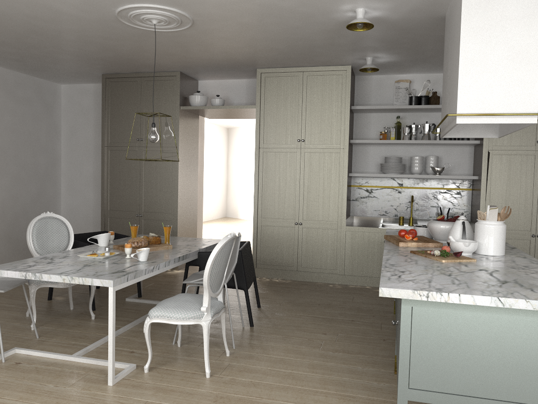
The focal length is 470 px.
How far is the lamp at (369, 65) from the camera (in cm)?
466.7
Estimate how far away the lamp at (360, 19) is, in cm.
335.0
